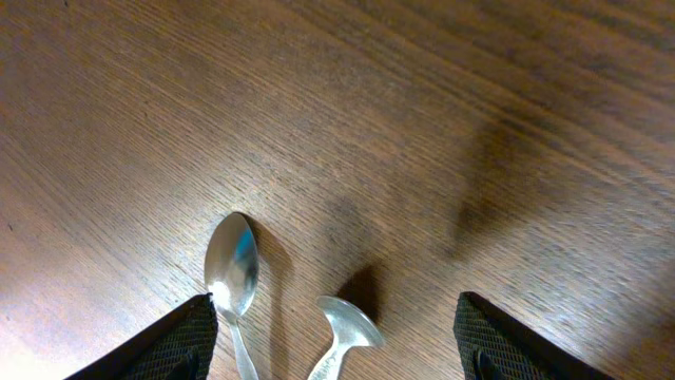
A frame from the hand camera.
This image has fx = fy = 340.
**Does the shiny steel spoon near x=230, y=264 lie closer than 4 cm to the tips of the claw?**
no

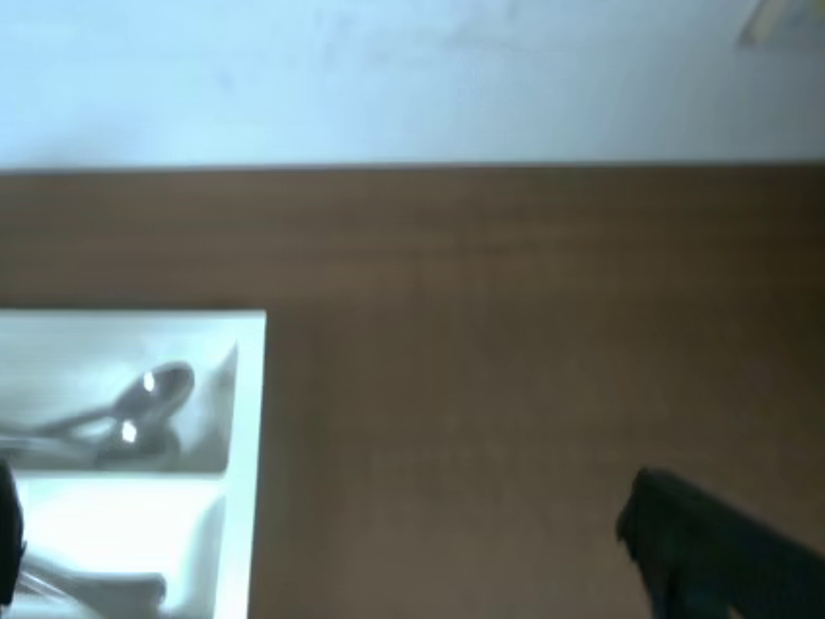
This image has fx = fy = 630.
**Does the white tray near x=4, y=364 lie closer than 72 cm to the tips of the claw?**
yes

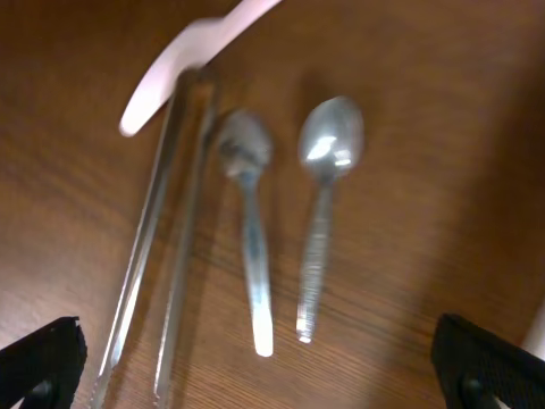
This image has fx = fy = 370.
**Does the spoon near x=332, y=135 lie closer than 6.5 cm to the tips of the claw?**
no

